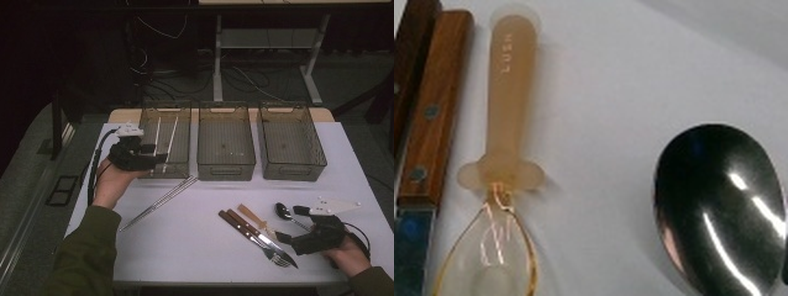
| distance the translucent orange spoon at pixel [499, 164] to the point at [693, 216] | 0.06 m. |
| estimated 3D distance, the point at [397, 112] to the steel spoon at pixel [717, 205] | 0.11 m. |
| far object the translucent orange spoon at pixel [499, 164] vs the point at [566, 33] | The point at [566, 33]. |
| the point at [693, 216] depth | 0.13 m. |
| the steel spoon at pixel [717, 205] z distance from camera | 0.13 m. |
